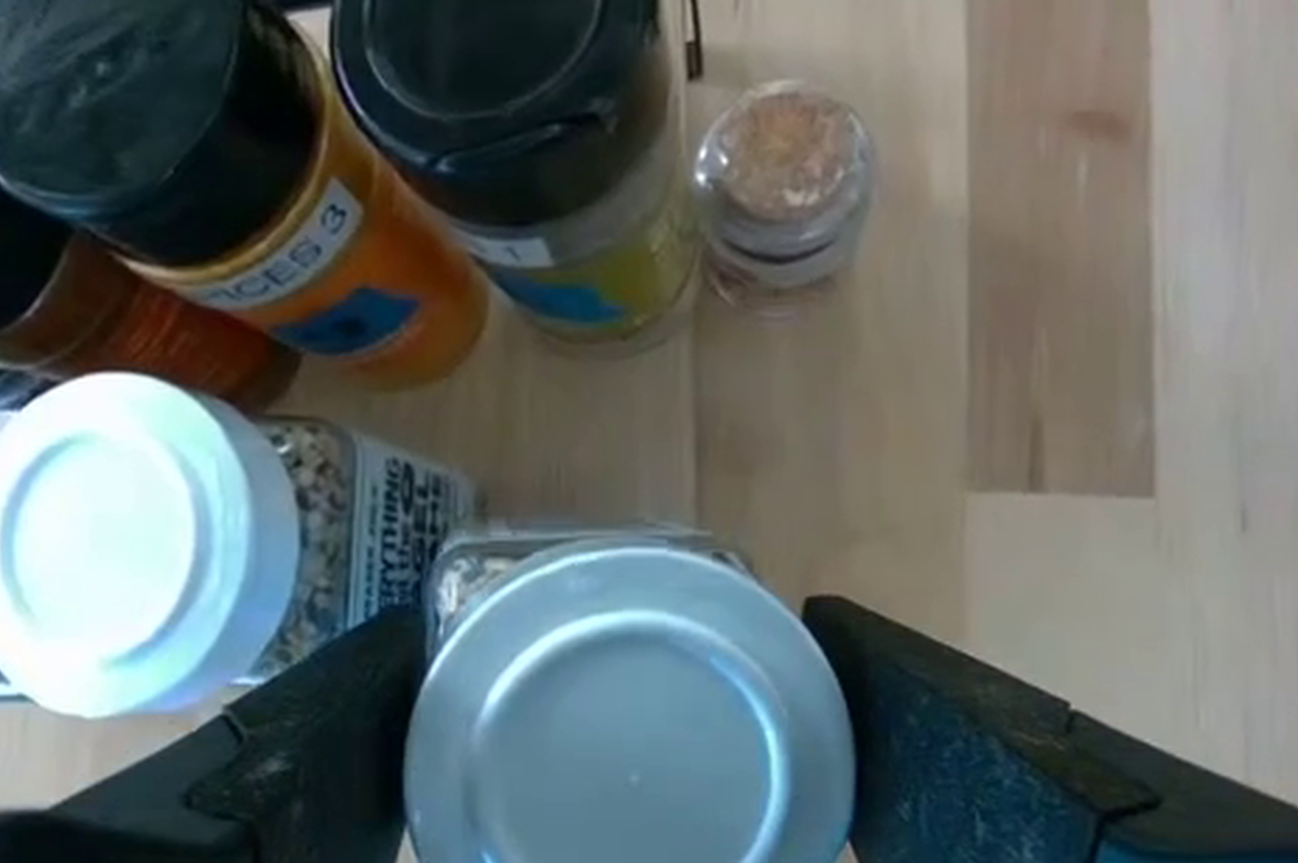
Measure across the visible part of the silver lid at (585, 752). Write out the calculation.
Physical size ≈ 4.4 cm
Edges: (405, 752), (856, 752)
Size in pixels = 856 - 405 = 451 px
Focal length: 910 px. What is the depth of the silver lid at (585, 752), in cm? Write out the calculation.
Distance = focal length · physical size / size in pixels = 910 · 4.4 / 451 = 8.9 cm
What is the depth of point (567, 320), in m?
0.18
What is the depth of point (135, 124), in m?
0.12
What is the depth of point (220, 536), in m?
0.11
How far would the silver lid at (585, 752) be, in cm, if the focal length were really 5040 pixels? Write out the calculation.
Distance = focal length · physical size / size in pixels = 5040 · 4.4 / 451 = 49.2 cm
